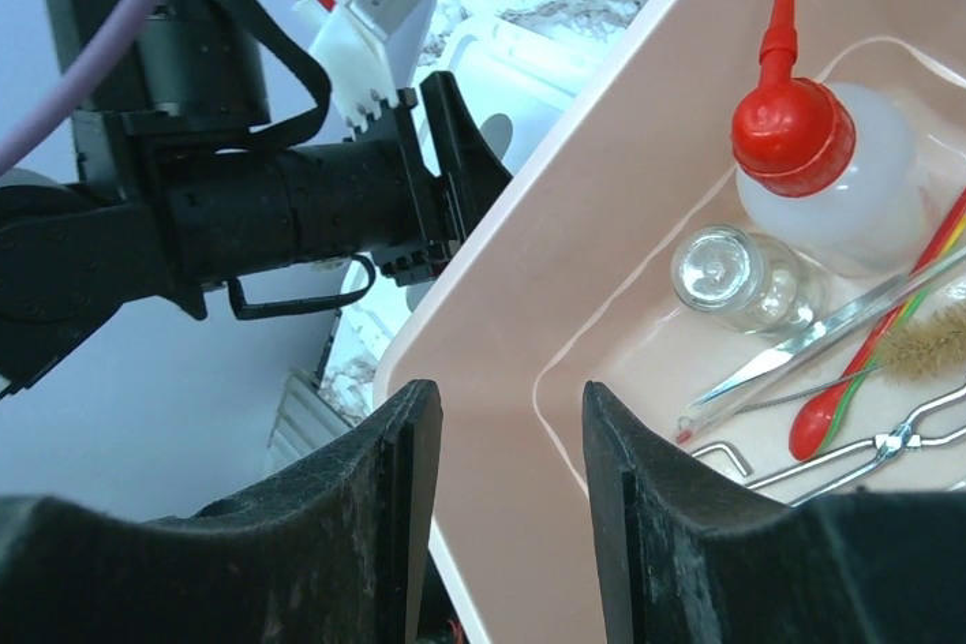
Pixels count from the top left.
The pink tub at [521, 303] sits 0.146 meters from the gripper's fingertips.
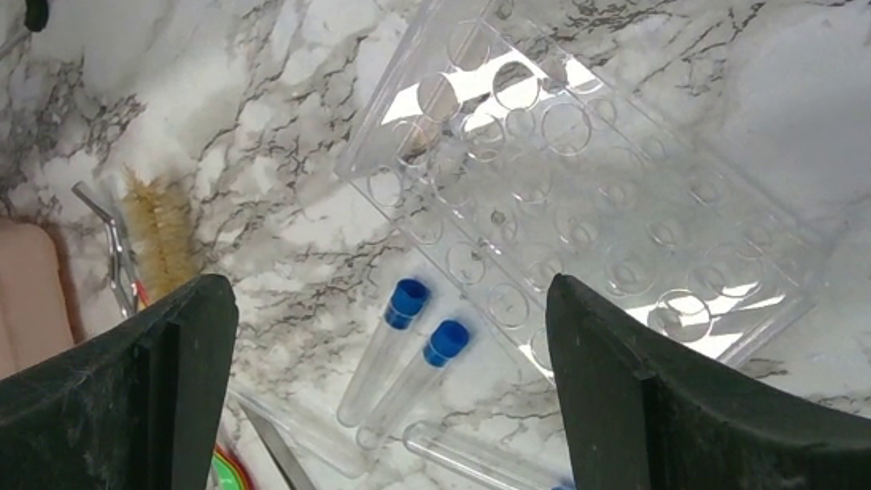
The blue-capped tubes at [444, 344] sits 0.122 meters from the gripper's fingertips.
